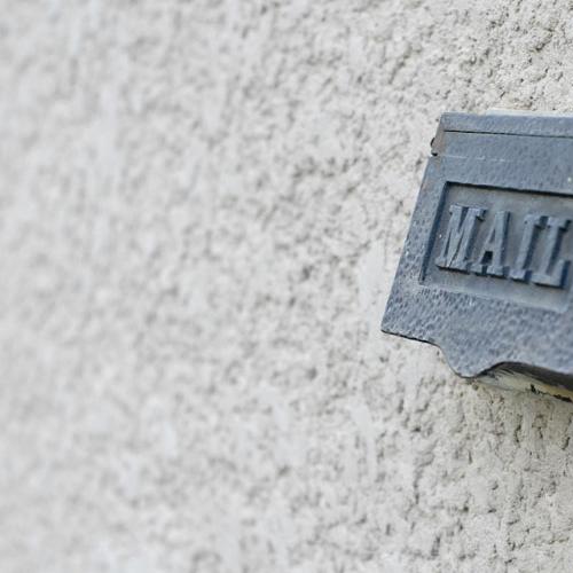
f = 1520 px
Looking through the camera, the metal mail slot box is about 0.568 metres away.
